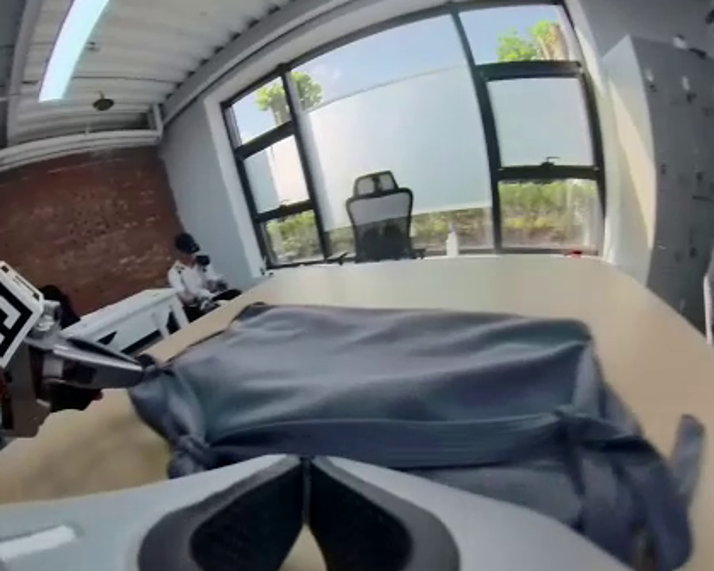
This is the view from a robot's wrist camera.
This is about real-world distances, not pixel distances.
(1) Could you work out the distance between the spot at pixel (310, 144) and the spot at pixel (517, 299)?
Solution: approximately 2.67 m
(2) I want to know how far the spot at pixel (404, 222) is from the camera.
Solution: approximately 1.91 m
(3) Could you estimate how far the spot at pixel (305, 101) is from the camera?
Solution: approximately 2.37 m
(4) Which has more distance from the camera: the spot at pixel (491, 169) or the spot at pixel (324, 239)?
Solution: the spot at pixel (324, 239)
(5) Depth of the spot at pixel (517, 299) from the viewer?
Solution: approximately 0.41 m
(6) Depth estimate for the spot at pixel (128, 200), please.
Solution: approximately 2.43 m
(7) I'd like the distance from the camera to the spot at pixel (310, 144).
Solution: approximately 2.52 m
